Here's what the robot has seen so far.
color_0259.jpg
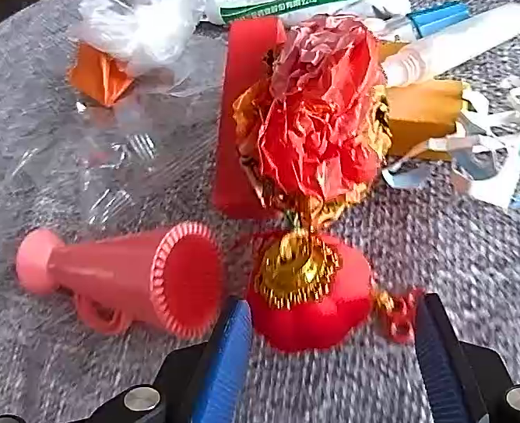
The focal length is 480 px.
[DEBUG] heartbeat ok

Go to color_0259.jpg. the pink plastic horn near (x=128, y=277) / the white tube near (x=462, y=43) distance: 14.3 cm.
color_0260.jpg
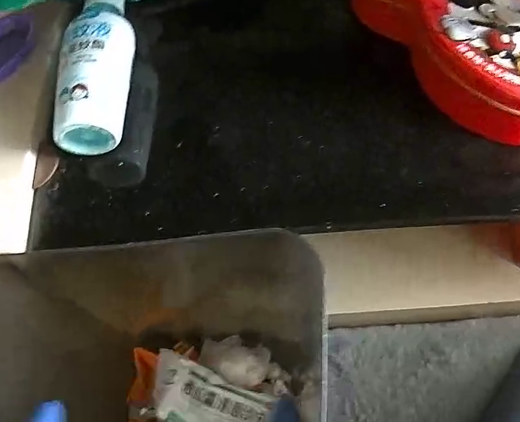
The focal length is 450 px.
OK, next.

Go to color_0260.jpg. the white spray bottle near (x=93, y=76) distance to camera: 22.7 cm.
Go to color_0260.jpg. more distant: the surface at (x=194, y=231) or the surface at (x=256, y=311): The surface at (x=194, y=231).
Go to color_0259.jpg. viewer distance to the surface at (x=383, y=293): 14.2 cm.
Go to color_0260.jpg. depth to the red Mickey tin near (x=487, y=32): 20.2 cm.
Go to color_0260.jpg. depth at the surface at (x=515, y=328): 37.6 cm.
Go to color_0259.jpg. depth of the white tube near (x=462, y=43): 15.7 cm.
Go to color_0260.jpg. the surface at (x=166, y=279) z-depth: 19.3 cm.
